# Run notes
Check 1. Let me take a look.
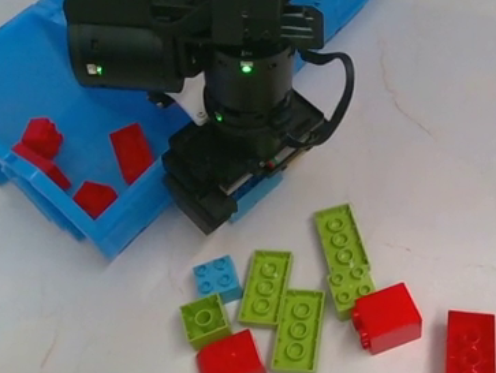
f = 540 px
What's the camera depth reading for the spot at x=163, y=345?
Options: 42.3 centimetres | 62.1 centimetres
42.3 centimetres
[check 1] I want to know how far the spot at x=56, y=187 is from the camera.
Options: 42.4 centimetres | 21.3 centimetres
42.4 centimetres
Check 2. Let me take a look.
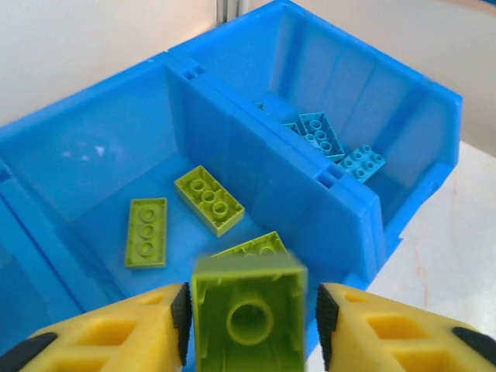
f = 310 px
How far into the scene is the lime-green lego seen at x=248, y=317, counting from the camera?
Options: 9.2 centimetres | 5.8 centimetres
9.2 centimetres
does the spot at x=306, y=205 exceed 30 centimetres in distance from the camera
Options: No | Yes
No
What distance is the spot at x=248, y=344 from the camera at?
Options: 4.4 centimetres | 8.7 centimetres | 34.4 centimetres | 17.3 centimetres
8.7 centimetres
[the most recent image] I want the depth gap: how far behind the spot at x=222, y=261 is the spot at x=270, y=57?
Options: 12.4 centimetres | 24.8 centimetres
24.8 centimetres
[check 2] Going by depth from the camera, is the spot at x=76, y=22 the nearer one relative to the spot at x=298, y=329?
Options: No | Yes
No
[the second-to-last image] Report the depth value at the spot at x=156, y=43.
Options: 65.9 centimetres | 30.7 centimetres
30.7 centimetres
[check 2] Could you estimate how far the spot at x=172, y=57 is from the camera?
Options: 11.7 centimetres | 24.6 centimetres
24.6 centimetres
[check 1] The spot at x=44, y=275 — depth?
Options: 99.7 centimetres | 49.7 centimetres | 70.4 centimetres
49.7 centimetres
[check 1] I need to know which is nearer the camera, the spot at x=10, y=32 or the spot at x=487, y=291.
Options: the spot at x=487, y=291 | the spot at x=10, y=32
the spot at x=487, y=291
